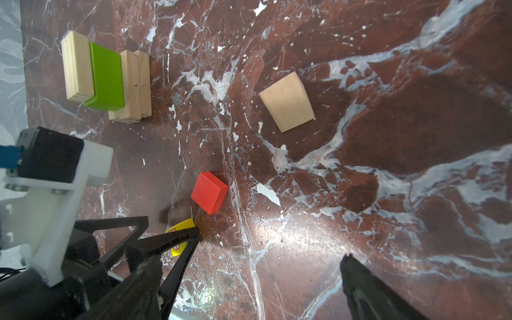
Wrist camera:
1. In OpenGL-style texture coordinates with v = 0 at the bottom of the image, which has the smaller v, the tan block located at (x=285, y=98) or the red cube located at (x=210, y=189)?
the red cube
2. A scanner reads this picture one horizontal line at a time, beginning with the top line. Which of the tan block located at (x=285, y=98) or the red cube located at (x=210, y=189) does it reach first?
the tan block
